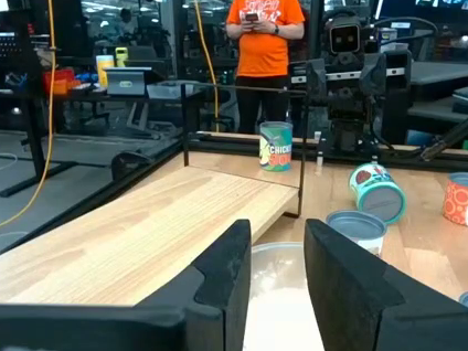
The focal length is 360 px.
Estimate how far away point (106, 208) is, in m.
0.443
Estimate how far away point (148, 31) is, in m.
3.525
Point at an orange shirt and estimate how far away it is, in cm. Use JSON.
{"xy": [273, 2], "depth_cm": 221.1}
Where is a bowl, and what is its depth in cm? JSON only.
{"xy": [282, 336], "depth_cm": 29.4}
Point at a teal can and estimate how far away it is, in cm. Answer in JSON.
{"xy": [275, 131], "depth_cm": 66.5}
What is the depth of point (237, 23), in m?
2.249
